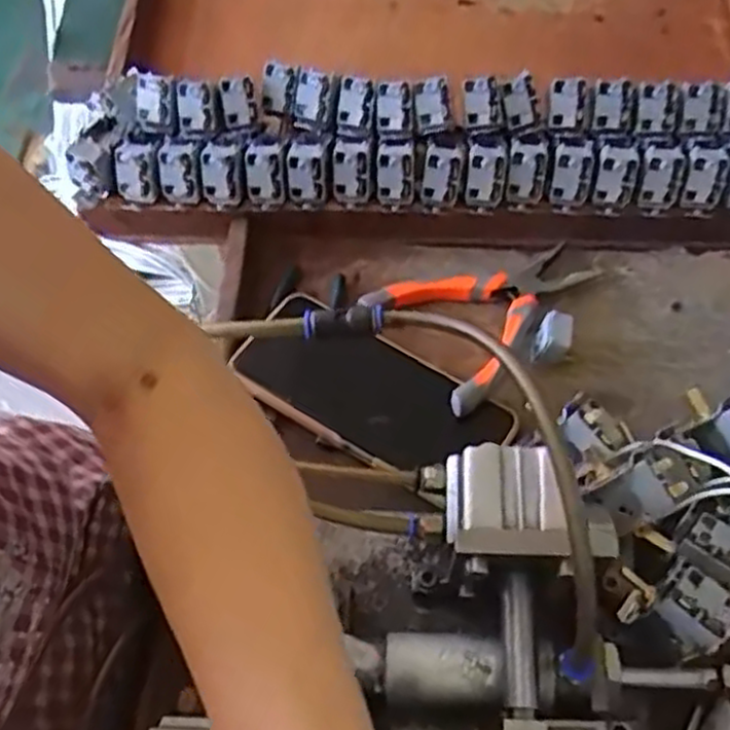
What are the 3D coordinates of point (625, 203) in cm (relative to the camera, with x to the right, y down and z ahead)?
(16.8, -10.2, 51.5)

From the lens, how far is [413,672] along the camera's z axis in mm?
347

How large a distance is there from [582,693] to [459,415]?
6.95 inches

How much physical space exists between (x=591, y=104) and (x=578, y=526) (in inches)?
13.24

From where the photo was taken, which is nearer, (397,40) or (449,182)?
(449,182)

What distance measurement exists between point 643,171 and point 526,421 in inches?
6.95

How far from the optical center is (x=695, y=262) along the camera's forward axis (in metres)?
0.537

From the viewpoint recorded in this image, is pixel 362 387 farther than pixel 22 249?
Yes

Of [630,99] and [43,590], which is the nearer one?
[43,590]

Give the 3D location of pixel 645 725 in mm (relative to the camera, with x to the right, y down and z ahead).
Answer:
(148, 190, 387)

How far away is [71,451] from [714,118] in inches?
17.75

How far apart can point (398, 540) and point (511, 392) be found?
0.368ft

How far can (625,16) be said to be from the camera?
2.274 feet

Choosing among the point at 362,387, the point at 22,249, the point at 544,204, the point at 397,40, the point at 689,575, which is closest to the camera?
the point at 22,249

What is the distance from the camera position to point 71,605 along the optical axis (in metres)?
0.368

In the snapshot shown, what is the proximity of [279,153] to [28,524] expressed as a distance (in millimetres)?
300

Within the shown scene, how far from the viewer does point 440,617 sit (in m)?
0.395

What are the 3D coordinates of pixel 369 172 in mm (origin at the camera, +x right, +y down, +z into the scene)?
(3, -122, 521)

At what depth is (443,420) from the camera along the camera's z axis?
1.521 ft

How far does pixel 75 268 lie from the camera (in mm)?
270

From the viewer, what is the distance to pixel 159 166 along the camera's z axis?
522 millimetres

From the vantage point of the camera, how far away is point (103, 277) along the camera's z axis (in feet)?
0.920

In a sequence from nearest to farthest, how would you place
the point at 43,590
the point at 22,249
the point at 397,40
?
the point at 22,249 < the point at 43,590 < the point at 397,40
